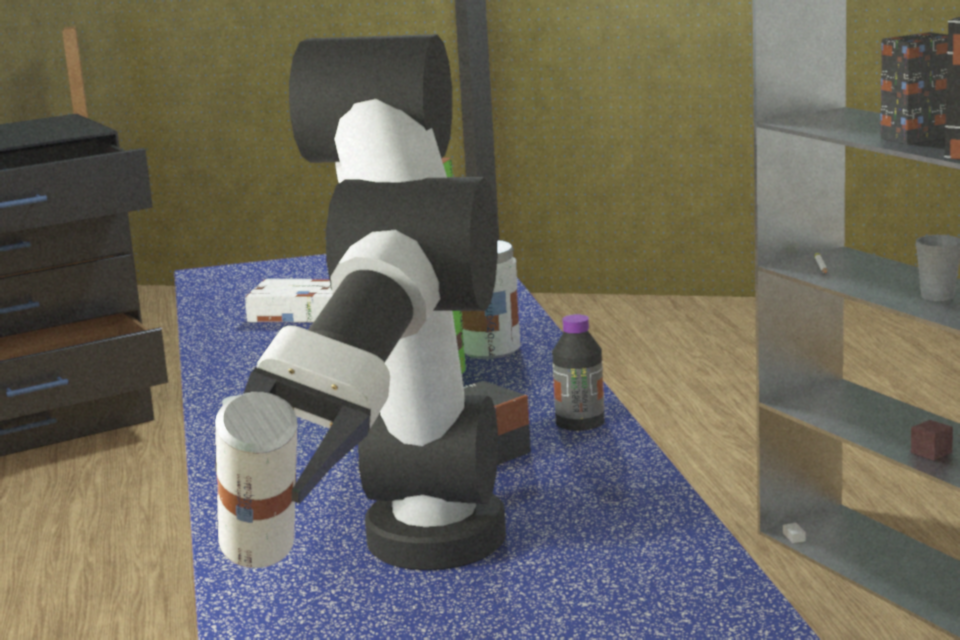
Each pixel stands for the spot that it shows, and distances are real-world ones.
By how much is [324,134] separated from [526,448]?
583mm

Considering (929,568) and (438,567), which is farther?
(929,568)

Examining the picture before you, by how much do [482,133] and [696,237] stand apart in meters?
0.786

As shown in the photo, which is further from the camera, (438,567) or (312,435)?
(312,435)

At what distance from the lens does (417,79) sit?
131.7cm

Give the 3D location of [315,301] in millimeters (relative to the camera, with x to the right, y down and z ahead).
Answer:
(-238, -27, 2334)

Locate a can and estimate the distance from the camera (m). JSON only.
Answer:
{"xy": [256, 478], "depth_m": 1.064}

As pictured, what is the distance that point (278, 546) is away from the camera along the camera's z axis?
1126 millimetres

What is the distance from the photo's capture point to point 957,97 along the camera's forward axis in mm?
2385

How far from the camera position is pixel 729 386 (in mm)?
3773

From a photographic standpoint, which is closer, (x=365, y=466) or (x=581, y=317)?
(x=365, y=466)

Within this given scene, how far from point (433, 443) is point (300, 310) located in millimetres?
855

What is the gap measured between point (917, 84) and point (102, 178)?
5.600ft

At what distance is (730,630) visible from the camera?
55.21 inches

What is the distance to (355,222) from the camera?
49.32 inches

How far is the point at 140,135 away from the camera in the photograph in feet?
15.672

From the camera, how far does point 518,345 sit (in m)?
2.155

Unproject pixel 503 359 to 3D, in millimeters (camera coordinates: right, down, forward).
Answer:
(31, 52, 2134)
